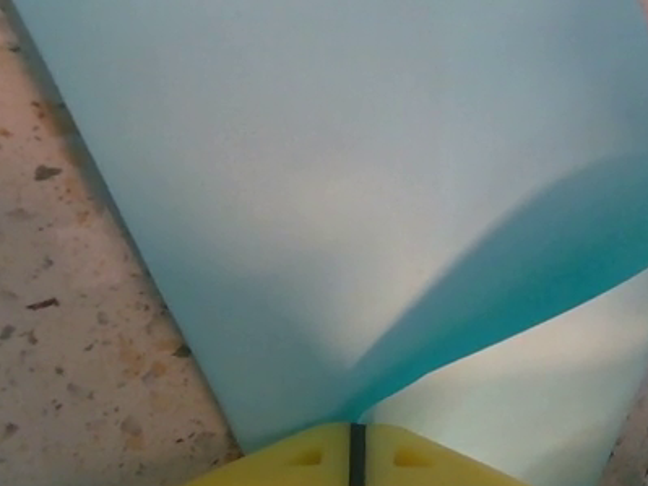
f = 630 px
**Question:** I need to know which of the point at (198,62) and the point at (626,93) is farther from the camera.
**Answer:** the point at (626,93)

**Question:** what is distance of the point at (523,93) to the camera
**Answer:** about 4 inches

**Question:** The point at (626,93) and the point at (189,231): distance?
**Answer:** about 3 inches

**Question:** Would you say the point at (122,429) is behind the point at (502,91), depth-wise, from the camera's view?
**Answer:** no

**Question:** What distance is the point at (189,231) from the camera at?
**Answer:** about 3 inches

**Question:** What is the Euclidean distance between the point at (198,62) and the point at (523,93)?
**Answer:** about 2 inches

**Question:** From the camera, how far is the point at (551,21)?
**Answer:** about 4 inches

